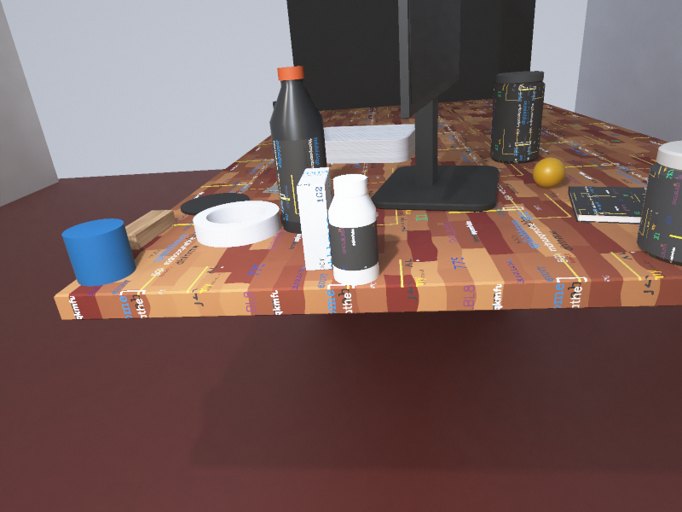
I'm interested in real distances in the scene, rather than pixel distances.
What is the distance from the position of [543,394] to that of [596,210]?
118.1 centimetres

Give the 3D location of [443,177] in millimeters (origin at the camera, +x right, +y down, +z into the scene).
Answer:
(162, -124, 730)

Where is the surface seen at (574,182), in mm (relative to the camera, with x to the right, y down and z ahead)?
(344, -109, 686)

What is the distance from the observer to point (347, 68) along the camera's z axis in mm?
1786

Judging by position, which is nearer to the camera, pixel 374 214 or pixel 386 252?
pixel 374 214

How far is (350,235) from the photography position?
0.41 m

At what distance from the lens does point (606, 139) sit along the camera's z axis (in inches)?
37.17

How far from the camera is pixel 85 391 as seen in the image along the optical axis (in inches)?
68.48

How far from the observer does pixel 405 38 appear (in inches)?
16.17

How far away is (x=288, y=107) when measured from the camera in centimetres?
52.0

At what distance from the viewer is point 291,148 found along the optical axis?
530mm

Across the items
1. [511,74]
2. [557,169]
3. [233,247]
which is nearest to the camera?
[233,247]

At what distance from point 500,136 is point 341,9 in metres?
1.17

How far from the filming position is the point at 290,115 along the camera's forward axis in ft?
1.71

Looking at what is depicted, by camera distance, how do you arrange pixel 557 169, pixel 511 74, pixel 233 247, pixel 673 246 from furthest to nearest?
pixel 511 74 → pixel 557 169 → pixel 233 247 → pixel 673 246

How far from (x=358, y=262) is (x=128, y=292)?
229mm

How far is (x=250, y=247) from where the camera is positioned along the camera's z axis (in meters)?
0.54

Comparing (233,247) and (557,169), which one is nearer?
(233,247)

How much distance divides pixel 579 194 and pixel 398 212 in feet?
0.77

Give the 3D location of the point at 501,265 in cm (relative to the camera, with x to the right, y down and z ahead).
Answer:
(15.5, 0.9, 44.8)

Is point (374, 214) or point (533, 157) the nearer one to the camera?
point (374, 214)

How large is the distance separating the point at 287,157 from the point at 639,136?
801 millimetres

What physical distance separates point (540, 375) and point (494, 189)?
47.50 inches
